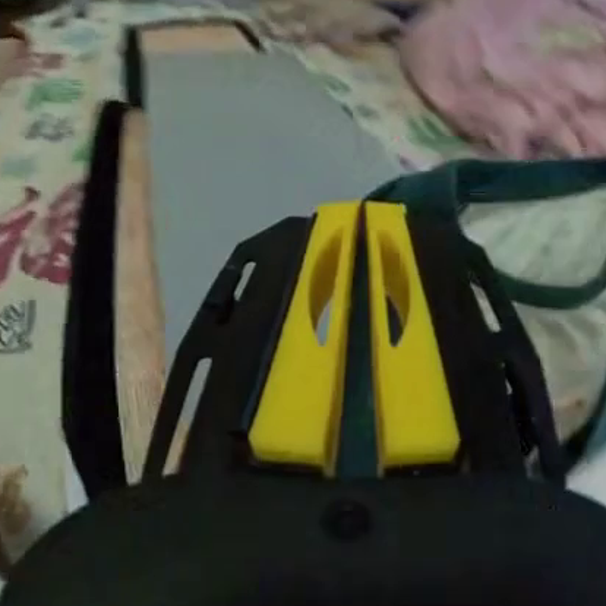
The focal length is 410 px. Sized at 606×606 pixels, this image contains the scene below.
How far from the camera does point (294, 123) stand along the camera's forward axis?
95.9cm

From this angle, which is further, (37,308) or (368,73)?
(368,73)

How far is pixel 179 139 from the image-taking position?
0.844 meters

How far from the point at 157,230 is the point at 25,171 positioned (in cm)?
36.2

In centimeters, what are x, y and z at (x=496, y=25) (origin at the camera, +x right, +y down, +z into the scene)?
(63.9, -89.3, 104.0)

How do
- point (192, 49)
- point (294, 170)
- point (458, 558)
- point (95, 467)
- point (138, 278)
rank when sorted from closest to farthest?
point (458, 558) < point (95, 467) < point (138, 278) < point (294, 170) < point (192, 49)

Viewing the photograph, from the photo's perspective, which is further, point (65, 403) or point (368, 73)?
point (368, 73)

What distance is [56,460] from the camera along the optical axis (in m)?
0.417

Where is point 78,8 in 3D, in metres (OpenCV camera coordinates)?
(-1.002, -1.145, 1.287)

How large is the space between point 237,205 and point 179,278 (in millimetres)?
199

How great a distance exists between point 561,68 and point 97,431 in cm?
131.3

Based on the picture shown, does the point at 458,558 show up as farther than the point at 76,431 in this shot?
No

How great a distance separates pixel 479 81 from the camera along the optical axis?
1.014 m

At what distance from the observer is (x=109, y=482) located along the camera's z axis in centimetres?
41.8

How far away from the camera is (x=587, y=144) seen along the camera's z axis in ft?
2.738

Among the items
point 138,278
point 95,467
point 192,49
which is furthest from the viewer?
point 192,49

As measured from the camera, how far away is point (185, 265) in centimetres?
62.8

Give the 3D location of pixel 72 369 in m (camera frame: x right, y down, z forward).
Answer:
(-0.287, 0.095, 0.483)

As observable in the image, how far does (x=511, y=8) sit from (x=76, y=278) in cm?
150.6

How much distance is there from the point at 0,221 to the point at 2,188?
0.355ft

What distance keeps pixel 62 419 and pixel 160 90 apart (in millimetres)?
899

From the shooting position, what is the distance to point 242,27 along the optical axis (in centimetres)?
143.1

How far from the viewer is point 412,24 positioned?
128.4cm
